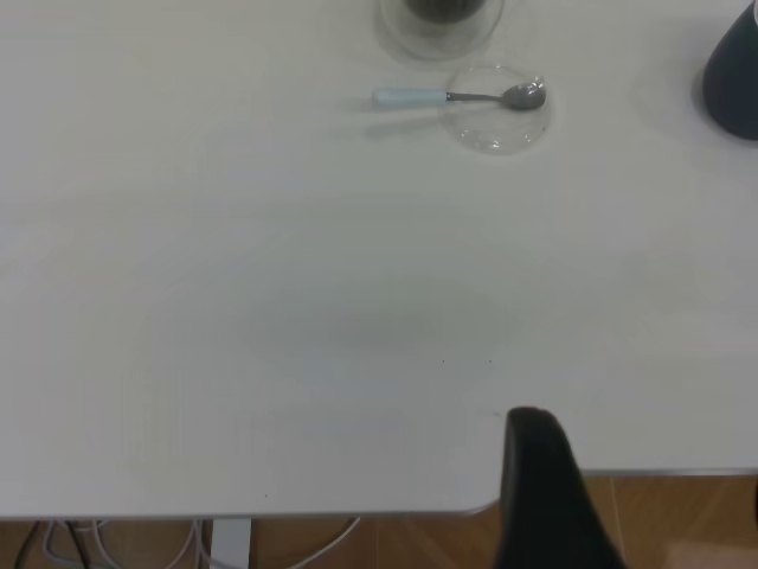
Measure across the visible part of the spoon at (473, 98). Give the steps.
Physical size: about 13.9 cm
Edges: (375, 104), (546, 94)
Apparent size = sqrt((546 - 375)^2 + (104 - 94)^2) = 171 px
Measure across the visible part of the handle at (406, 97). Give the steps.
Physical size: about 6.0 cm
Edges: (372, 97), (447, 97)
Apparent size = 447 - 372 = 75 px
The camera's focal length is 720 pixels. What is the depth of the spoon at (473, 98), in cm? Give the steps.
Distance from the camera = focal length * physical size / apparent size = 720 * 13.9 / 171 = 58.5 cm
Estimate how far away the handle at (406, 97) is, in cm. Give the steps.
Distance from the camera = focal length * physical size / apparent size = 720 * 6.0 / 75 = 57.6 cm
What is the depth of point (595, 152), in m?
0.57
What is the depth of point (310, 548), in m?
1.26
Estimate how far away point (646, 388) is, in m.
0.49
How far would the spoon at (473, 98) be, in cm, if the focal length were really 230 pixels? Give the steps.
Distance from the camera = focal length * physical size / apparent size = 230 * 13.9 / 171 = 18.7 cm
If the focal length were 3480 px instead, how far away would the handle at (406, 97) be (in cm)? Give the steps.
Distance from the camera = focal length * physical size / apparent size = 3480 * 6.0 / 75 = 278.4 cm
